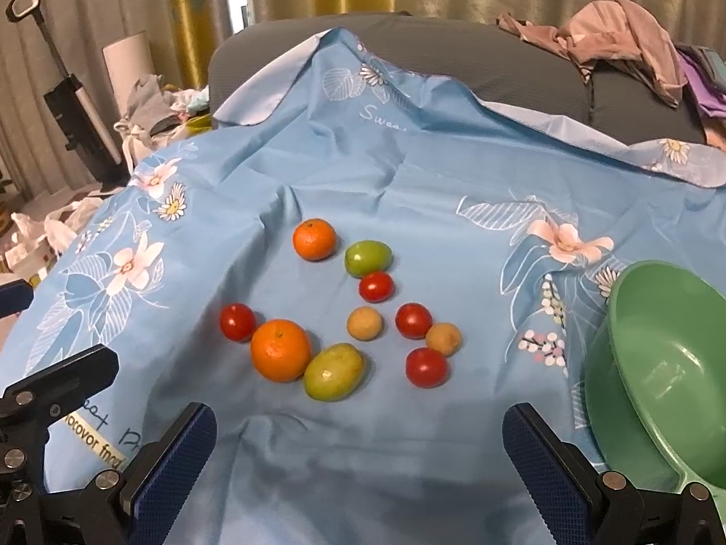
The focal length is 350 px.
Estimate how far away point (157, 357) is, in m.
0.264
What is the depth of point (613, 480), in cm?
6.0
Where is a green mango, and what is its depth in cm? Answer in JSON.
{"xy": [333, 373], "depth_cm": 22.8}
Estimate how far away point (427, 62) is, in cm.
49.1
